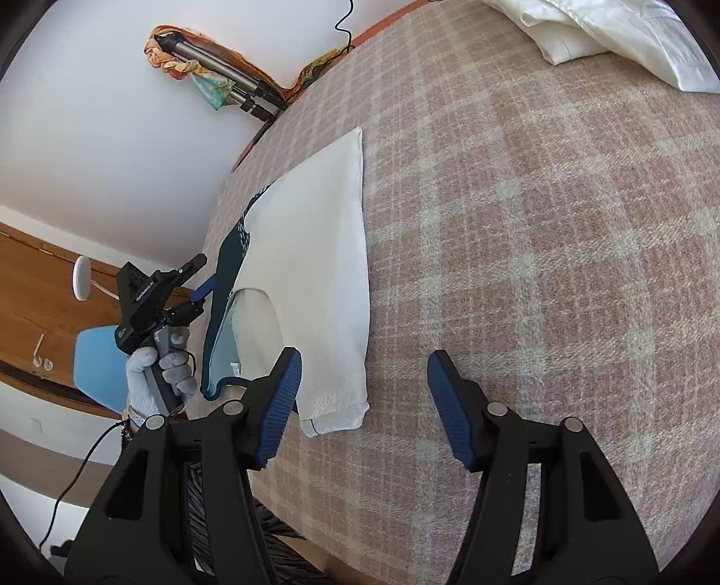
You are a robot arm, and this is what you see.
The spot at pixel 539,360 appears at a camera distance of 0.09 meters.
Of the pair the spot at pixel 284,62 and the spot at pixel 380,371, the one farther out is the spot at pixel 284,62.
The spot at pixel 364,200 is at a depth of 0.19 meters.
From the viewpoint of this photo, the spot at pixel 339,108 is 0.26 meters away.
